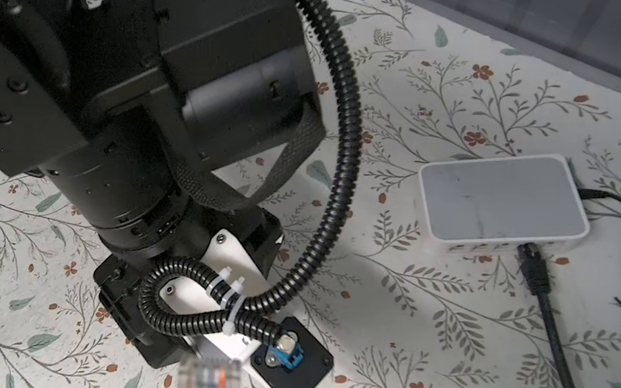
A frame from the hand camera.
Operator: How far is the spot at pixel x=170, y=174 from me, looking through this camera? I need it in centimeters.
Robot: ~20.2 cm
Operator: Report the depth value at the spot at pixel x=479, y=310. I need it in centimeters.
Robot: ~34.2 cm
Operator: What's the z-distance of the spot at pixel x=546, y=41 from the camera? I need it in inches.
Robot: ~20.1 in
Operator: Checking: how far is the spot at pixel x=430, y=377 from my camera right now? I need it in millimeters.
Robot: ~314 mm
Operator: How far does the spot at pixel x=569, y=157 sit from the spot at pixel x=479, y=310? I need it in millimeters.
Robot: ~151 mm
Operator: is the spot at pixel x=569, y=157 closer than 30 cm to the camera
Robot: No
